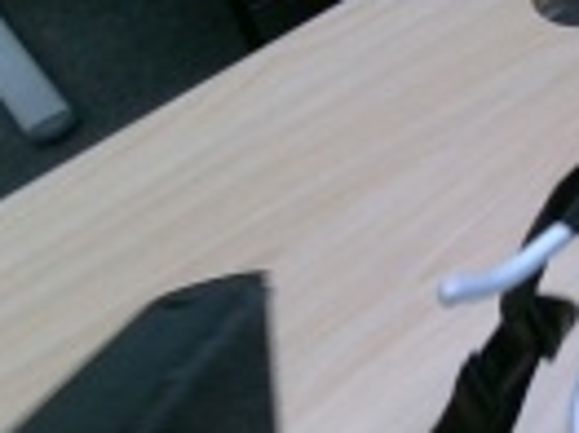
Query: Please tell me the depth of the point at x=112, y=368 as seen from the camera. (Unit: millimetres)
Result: It's about 87 mm away.
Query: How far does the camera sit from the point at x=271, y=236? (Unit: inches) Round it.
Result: The camera is 17 in from the point at x=271, y=236.
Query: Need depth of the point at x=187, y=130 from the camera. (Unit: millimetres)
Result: I'd estimate 488 mm.
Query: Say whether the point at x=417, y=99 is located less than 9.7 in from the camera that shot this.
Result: no
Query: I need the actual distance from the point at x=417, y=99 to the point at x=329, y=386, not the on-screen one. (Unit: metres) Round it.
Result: Straight line: 0.16 m.
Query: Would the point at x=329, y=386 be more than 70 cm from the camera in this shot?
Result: no
